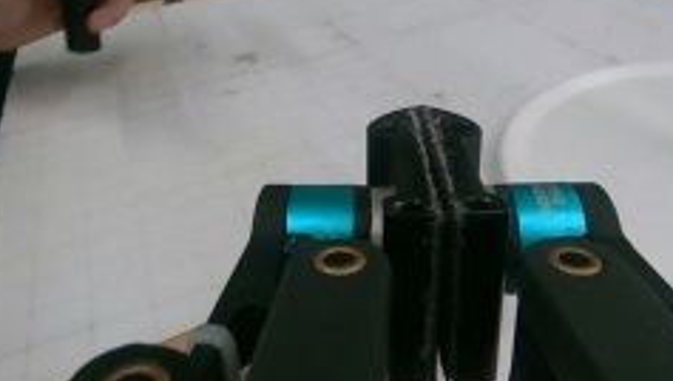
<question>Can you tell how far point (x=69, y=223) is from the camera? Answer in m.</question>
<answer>0.308 meters</answer>
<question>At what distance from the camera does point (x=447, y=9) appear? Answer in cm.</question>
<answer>50.0 centimeters</answer>
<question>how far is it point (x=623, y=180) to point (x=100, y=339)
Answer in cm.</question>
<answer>22.2 centimeters</answer>
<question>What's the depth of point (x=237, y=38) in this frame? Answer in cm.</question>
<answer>49.8 centimeters</answer>
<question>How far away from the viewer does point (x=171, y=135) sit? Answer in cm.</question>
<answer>37.2 centimeters</answer>
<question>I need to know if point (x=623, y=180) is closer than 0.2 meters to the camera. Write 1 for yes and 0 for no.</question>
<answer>0</answer>
